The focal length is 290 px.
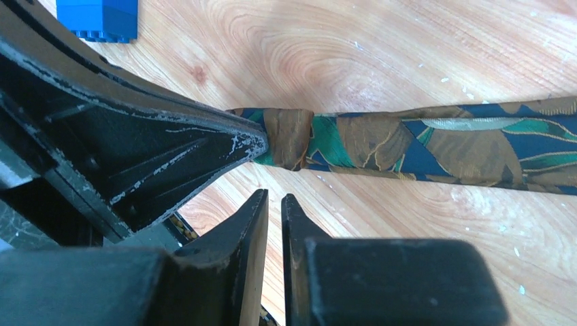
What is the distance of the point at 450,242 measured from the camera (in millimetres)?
34

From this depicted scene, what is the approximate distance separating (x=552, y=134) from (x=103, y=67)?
0.20m

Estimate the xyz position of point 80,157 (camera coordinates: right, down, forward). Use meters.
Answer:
(-0.074, -0.002, 0.105)

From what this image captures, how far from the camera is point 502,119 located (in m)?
0.14

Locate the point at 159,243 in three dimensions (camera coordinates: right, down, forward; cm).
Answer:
(-12.2, 8.0, 28.1)

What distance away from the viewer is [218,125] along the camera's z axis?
0.14 m

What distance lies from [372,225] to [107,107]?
158 mm

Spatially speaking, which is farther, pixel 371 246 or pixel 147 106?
pixel 147 106

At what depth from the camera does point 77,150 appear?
0.343 feet

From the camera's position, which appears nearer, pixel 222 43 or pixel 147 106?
pixel 147 106

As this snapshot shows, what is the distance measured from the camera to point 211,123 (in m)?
0.13

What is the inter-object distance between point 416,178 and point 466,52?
71 mm

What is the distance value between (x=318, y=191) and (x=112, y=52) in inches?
9.36

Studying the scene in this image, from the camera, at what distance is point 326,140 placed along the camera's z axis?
0.18 meters

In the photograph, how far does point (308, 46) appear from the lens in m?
0.19

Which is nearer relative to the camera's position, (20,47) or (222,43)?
(20,47)

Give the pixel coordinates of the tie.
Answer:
(441, 146)

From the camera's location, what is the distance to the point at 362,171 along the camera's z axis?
0.18 metres
